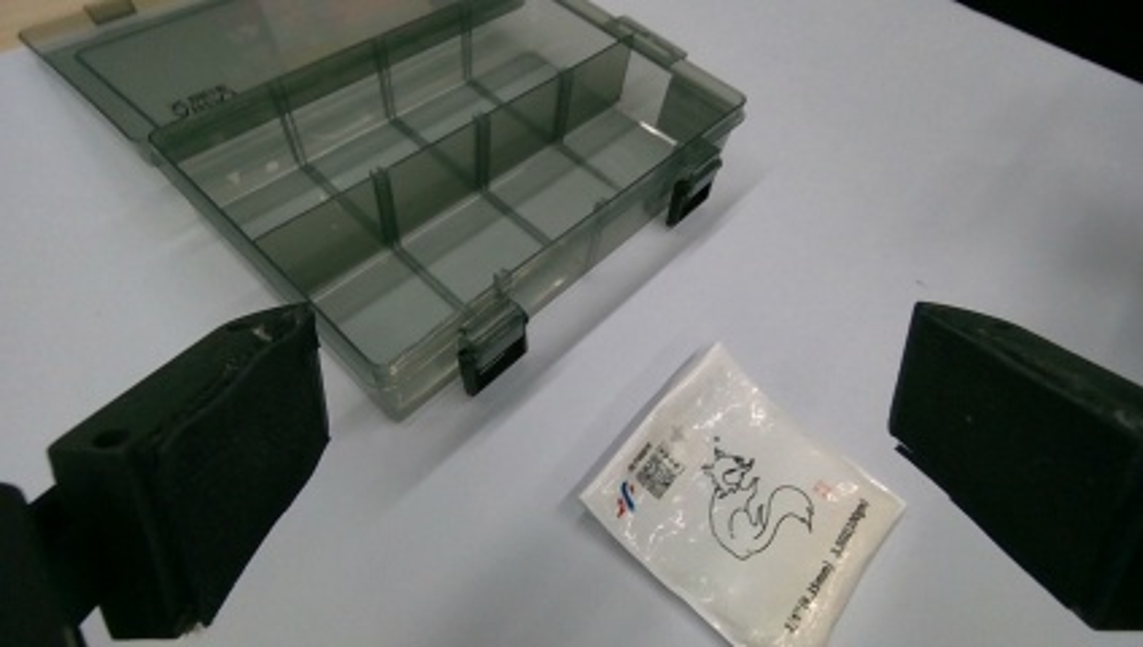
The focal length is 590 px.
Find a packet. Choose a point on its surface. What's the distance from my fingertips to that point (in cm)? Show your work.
Where the fingertips would meet: at (623, 334), depth ≈ 11.2 cm
Packet: at (742, 508), depth ≈ 19.0 cm
Ahead = object depth - fingertip depth = 19.0 - 11.2 = 7.8 cm
Right of the fingertips ≈ 4.6 cm
Down from the fingertips ≈ 5.8 cm
Straight-line distance = √(ahead² + right² + down²) = √(7.8² + 4.6² + 5.8²) = 10.8 cm
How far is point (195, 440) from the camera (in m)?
0.06
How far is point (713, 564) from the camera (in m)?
0.18
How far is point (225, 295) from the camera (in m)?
0.21
